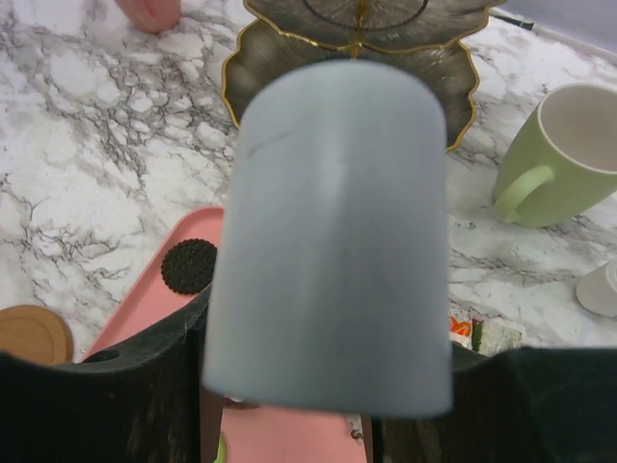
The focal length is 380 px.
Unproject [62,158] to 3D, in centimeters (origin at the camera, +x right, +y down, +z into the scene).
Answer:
(-24.8, -7.5, 37.1)

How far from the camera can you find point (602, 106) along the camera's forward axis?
27.8cm

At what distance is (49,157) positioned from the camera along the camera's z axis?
37.2 centimetres

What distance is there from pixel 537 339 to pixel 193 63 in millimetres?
439

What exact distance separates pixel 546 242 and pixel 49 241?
43.9 cm

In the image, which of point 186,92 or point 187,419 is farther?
point 186,92

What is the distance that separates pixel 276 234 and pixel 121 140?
361 millimetres

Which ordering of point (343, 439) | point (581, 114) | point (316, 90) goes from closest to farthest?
point (316, 90)
point (343, 439)
point (581, 114)

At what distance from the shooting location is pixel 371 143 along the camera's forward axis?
89 mm

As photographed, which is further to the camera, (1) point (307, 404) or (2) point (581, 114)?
(2) point (581, 114)

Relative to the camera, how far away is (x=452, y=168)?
36.4cm

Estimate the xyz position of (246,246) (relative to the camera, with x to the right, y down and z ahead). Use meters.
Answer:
(-0.015, 0.003, 0.090)

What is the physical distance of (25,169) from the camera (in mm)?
366

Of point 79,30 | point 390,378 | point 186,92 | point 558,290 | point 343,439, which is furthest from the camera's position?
point 79,30

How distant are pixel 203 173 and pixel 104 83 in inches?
6.90

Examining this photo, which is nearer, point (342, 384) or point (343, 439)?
point (342, 384)

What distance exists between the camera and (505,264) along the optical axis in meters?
0.321

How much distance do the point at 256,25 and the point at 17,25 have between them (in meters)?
0.311

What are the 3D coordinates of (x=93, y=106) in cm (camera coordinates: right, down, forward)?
(-23.3, -13.7, 40.1)

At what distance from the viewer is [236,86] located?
0.370m

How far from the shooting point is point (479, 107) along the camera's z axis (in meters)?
0.398

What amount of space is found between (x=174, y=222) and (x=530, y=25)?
1.563ft

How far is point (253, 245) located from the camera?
0.289 feet
